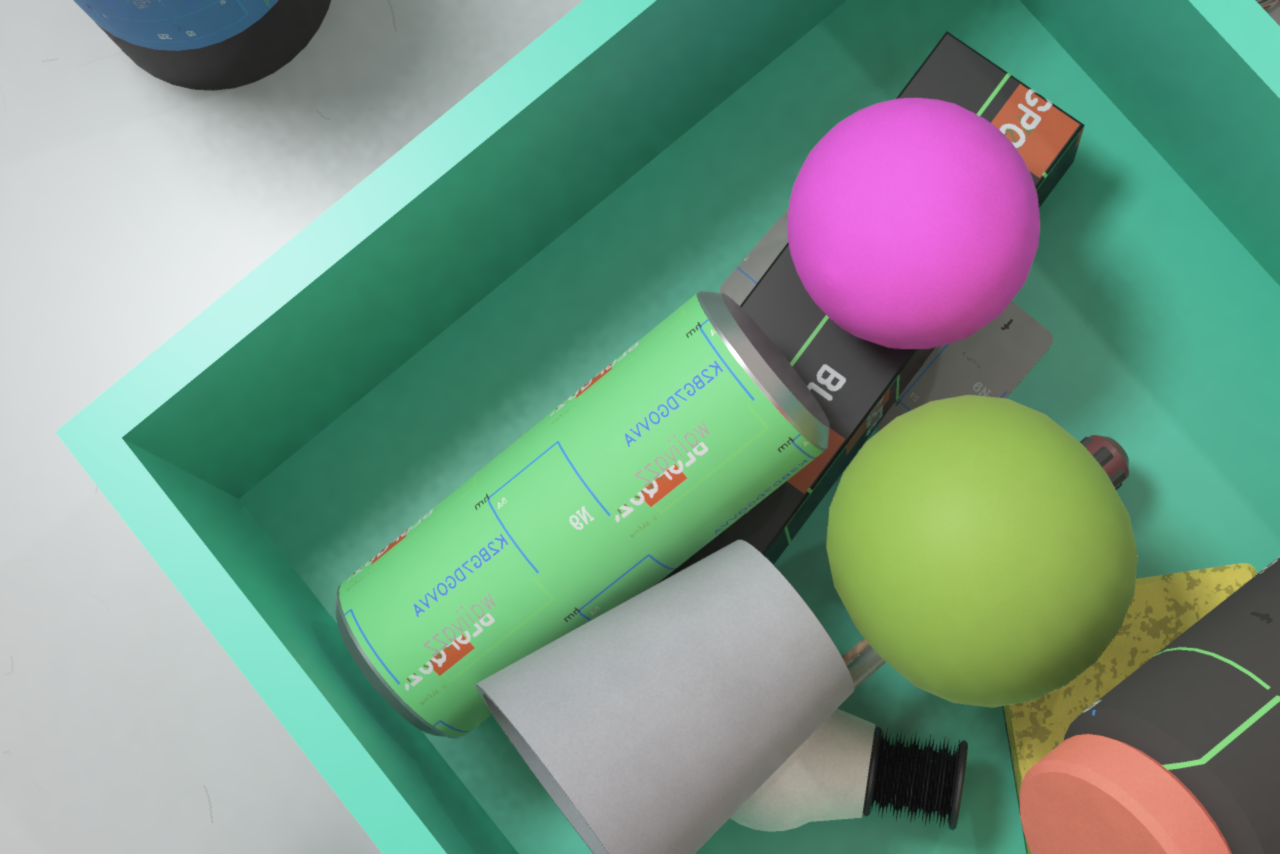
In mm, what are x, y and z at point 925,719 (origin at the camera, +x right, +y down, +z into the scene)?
(82, 84, 706)

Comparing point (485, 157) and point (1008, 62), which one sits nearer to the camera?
point (485, 157)

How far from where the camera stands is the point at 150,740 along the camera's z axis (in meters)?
0.729

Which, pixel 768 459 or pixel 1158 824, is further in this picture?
pixel 768 459

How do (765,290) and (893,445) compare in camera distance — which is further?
(765,290)

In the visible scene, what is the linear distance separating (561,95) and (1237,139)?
0.181 metres

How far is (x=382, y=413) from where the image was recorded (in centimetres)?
73.5

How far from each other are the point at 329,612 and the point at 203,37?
17.2 cm

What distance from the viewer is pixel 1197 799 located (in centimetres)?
55.8

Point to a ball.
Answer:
(913, 223)

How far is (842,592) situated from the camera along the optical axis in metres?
0.624

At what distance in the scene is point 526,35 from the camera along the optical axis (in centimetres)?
75.3

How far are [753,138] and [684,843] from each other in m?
0.229

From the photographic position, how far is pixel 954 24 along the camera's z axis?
2.421 feet

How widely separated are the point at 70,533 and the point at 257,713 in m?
0.080

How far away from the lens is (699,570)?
630 millimetres

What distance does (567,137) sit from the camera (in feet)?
2.189

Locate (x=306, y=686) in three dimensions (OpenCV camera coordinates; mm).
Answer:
(-82, 64, 605)
